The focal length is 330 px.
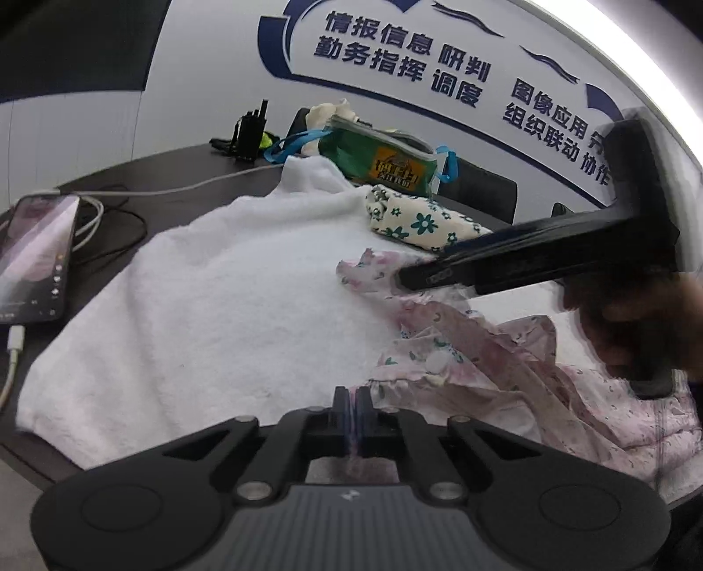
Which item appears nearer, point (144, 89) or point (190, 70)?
point (144, 89)

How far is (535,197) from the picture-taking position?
2555mm

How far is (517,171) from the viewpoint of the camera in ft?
8.02

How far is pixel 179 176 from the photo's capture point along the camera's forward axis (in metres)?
0.46

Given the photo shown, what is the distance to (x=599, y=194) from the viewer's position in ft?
8.09

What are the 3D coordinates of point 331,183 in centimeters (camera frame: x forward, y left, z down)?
(49.8, 3.4, -21.5)

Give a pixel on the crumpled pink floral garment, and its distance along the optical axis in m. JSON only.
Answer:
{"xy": [475, 352], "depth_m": 0.185}

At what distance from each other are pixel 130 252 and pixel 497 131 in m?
2.92

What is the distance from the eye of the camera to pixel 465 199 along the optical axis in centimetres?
169.9

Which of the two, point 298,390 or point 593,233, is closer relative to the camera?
point 593,233

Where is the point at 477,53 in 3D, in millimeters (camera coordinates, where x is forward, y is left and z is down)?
(1903, -1032, -2176)

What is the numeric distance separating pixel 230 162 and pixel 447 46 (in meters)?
2.47

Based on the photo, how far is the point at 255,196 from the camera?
1.501 feet

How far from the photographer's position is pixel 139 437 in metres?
0.12

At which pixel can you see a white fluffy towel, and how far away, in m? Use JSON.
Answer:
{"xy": [229, 281], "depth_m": 0.243}

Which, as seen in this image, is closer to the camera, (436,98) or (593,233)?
(593,233)

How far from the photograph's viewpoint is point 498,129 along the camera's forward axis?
2260 mm

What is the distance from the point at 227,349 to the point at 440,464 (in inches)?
5.91

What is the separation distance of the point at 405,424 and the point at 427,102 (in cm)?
280.0
